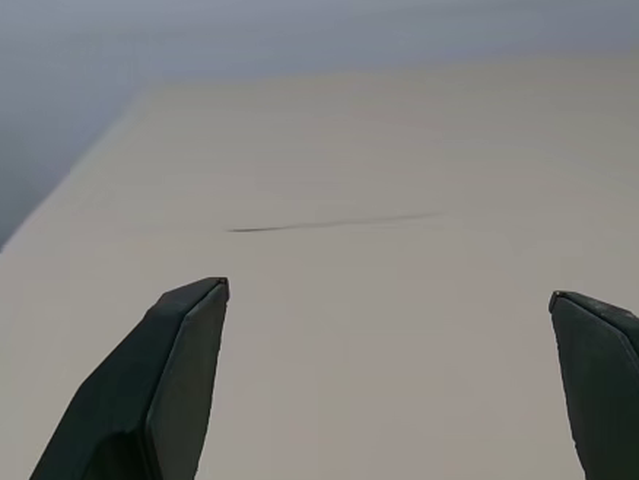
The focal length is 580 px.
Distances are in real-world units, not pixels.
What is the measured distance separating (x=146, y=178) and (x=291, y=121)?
224 mm

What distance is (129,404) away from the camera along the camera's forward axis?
8.0cm

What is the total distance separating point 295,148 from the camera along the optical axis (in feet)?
2.166

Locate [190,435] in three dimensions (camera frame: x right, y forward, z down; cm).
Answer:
(-2.2, 9.8, 3.4)

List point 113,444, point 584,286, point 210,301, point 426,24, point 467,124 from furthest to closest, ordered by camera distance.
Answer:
point 426,24 > point 467,124 > point 584,286 > point 210,301 > point 113,444

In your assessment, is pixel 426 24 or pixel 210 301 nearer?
pixel 210 301

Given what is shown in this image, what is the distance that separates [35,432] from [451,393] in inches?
8.16

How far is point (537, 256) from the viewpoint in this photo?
15.36 inches

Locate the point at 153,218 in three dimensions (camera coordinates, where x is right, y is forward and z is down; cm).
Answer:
(-14.6, 52.1, -1.9)

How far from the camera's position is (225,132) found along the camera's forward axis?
2.464 feet

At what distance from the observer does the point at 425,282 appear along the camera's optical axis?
37.5 centimetres

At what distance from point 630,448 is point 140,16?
1.283 metres

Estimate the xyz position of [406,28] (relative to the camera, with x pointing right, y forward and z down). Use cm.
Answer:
(16.7, 111.8, -40.2)

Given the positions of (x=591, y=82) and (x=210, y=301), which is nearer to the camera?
(x=210, y=301)

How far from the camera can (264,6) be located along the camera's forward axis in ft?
3.755

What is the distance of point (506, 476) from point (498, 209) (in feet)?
0.893

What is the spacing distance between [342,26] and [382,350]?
0.949 metres

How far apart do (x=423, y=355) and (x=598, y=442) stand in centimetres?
21.6

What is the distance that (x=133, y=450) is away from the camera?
7.7 cm

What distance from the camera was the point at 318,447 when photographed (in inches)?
10.11

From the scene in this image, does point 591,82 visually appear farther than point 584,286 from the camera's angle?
Yes

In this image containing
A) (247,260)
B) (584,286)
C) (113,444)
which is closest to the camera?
(113,444)

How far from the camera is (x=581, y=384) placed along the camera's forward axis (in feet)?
0.339
